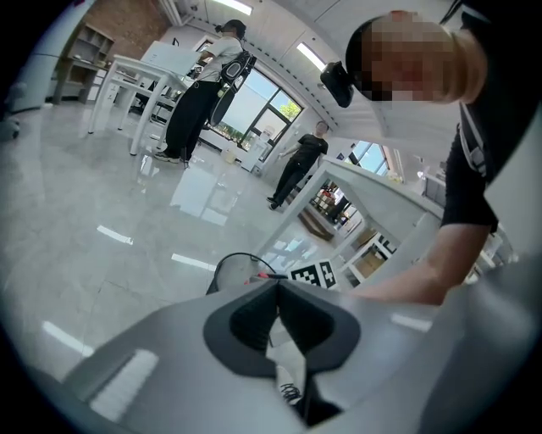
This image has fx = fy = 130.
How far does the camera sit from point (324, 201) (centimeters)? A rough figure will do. Its depth is about 371 centimeters.
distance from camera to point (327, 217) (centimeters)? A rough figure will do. About 359 centimeters from the camera.
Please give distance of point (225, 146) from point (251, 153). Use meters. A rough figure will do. Roughly 0.69 meters in a straight line.
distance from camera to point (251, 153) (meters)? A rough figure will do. That's 3.15 meters.
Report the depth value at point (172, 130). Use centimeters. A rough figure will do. The depth is 91 centimeters.
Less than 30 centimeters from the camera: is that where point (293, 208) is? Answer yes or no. No.
